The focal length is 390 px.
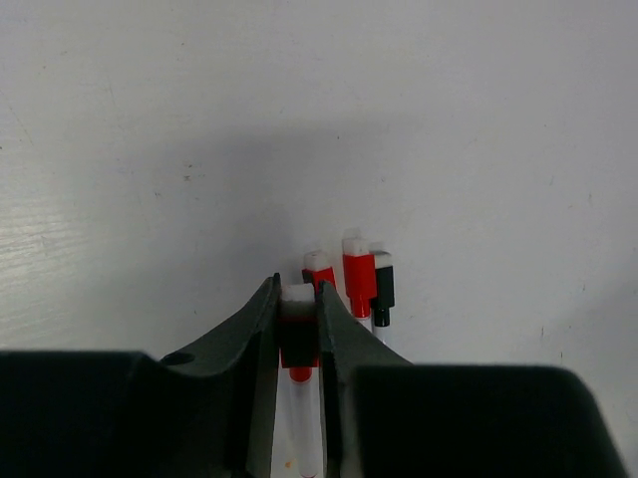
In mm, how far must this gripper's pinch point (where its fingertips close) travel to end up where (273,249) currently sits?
45

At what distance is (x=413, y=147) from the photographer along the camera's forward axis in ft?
0.740

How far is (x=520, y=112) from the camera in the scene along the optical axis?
269mm

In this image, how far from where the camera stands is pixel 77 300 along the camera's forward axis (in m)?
0.151

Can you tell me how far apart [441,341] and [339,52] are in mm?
179

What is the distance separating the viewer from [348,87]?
203mm

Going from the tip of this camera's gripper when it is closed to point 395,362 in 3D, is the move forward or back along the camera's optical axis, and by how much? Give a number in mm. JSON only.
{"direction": "back", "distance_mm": 75}

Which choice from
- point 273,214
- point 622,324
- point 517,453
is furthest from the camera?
point 622,324

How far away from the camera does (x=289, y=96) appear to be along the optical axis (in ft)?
0.617

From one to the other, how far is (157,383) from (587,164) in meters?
0.367

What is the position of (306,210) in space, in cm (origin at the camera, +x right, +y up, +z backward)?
(-0.6, 1.6, -19.6)

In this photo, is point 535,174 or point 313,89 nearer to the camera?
point 313,89

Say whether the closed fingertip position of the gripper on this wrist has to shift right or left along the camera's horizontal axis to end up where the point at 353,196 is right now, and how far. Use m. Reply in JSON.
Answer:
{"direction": "right", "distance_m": 0.025}

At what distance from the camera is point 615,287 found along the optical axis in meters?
0.342

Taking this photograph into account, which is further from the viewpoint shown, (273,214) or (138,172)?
(273,214)

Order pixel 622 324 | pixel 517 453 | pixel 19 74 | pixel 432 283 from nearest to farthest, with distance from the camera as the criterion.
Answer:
1. pixel 517 453
2. pixel 19 74
3. pixel 432 283
4. pixel 622 324

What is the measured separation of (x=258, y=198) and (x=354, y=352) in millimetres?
117

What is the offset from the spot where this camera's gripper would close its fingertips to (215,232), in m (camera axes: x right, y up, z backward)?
(-0.040, 0.022, -0.026)

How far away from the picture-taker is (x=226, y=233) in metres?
0.178

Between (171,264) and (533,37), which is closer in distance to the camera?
(171,264)

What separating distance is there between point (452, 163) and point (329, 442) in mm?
212

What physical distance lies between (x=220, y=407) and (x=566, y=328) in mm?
337

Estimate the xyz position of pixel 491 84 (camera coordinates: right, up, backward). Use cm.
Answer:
(11.4, 10.4, -25.4)

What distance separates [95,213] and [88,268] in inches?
0.86

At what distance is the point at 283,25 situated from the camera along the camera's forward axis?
0.606 feet

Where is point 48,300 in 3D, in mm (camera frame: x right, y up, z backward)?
(-102, -22, -147)

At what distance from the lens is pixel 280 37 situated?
184 mm
